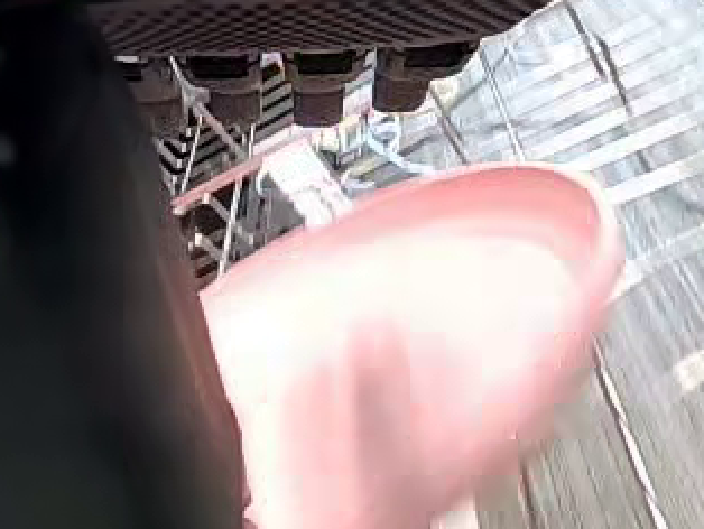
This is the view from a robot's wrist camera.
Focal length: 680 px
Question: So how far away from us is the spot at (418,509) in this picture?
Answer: 0.152 m, roughly.

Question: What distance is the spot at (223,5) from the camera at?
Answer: Estimated at 0.064 m.

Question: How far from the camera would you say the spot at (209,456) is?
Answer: Depth: 0.069 m.

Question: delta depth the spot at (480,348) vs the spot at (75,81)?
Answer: The spot at (480,348) is farther by 0.137 m.

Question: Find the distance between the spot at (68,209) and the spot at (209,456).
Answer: 0.032 m

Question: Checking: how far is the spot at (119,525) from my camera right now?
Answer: The camera is 0.060 m from the spot at (119,525).

